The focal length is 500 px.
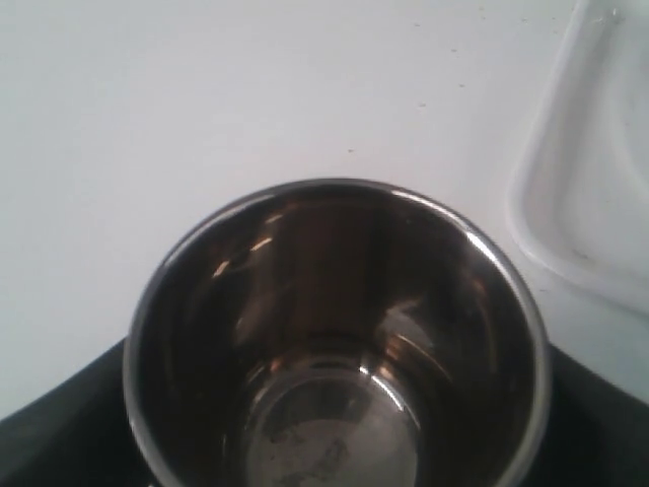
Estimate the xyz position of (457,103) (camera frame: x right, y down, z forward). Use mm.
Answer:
(62, -53, 229)

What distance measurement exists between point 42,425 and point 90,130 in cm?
18.8

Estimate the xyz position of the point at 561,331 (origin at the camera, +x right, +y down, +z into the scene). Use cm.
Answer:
(7.7, 3.6, 16.3)

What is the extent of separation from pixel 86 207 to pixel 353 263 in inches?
5.45

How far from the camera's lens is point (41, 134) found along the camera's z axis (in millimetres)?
233

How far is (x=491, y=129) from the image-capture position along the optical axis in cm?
21.8

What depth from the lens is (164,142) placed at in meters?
0.225

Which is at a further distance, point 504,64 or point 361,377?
point 504,64

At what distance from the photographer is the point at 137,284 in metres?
0.181

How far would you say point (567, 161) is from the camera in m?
0.203

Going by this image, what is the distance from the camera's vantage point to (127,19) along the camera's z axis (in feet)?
0.941

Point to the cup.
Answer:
(336, 336)

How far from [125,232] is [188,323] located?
109 mm

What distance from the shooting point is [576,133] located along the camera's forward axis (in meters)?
0.211

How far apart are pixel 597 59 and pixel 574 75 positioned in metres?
0.018

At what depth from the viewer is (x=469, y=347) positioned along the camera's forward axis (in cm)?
10.0

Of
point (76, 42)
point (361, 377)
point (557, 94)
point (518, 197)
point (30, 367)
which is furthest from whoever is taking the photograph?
point (76, 42)

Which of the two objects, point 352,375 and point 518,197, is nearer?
point 352,375
